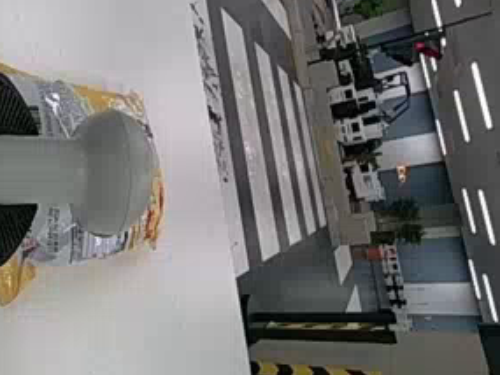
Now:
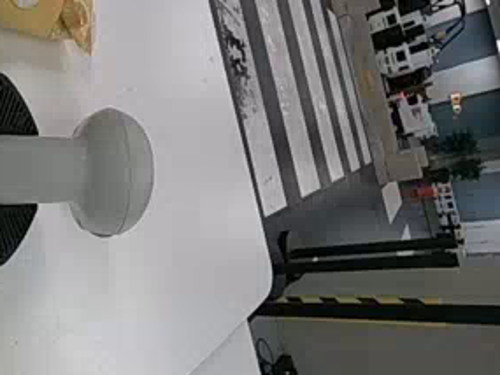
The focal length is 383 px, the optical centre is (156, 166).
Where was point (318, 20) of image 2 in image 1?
[285, 91]
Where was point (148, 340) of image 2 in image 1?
out of view
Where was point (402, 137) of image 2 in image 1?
[354, 200]
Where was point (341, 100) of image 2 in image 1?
[301, 167]
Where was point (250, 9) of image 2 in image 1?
[227, 85]
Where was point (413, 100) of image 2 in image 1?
[364, 168]
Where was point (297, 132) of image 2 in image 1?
[261, 198]
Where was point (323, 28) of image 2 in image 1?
[289, 99]
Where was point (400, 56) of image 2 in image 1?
[355, 127]
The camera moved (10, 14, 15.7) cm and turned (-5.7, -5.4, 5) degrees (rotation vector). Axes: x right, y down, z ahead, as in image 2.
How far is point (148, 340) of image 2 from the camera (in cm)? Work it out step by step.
Same point in image 1: out of view, so can't triangulate
Depth by eye ≈ 31.7 cm
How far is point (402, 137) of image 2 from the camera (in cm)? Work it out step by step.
Same point in image 1: (354, 200)
Lens distortion: small
Without the rotation = (354, 200) rotated by (5.7, 5.4, -5) degrees = (403, 143)
Disparity in y = 143 - 137 = 6 px, too small to triangulate
Depth by eye ≈ 817.5 cm
